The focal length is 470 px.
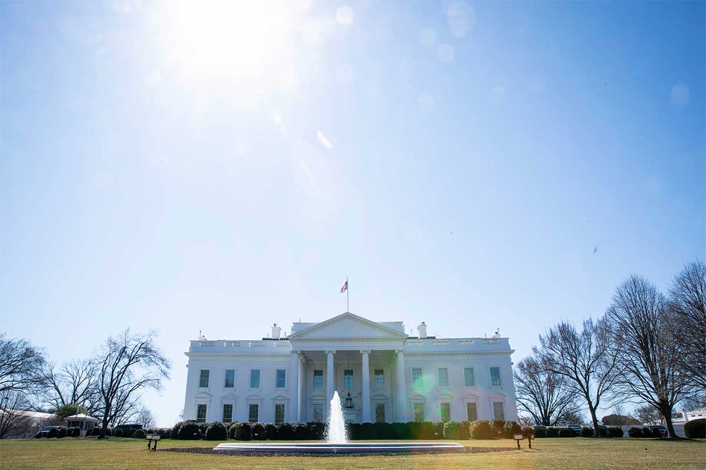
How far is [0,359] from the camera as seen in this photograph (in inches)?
1690

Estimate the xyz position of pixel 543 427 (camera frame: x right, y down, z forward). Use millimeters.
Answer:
(15707, 15901, 39062)

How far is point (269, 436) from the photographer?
3484cm

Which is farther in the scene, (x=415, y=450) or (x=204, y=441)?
(x=204, y=441)

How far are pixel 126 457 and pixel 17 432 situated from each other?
194ft

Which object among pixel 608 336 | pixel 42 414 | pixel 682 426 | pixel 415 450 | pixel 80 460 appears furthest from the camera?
pixel 42 414

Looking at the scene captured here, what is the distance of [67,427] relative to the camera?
4534cm

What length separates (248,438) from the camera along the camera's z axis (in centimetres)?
3297

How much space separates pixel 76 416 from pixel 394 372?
30.6 meters

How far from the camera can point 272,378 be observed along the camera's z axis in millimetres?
45875

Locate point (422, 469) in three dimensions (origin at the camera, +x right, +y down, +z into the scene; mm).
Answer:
(1868, 6281, 12680)

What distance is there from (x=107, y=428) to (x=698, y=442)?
45.4m

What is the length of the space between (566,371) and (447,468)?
39.3m

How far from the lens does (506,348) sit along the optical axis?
151 ft

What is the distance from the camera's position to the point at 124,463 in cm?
1460

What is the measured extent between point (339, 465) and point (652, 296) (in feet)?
109

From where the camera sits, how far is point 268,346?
4697 centimetres

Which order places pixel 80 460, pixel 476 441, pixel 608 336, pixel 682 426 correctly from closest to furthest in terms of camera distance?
pixel 80 460
pixel 476 441
pixel 608 336
pixel 682 426

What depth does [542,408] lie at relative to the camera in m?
60.1

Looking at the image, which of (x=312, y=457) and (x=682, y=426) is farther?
(x=682, y=426)

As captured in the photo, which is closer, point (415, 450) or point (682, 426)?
point (415, 450)

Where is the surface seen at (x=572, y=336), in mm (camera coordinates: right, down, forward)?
(22023, 10171, 47438)

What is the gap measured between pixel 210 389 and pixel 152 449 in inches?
938
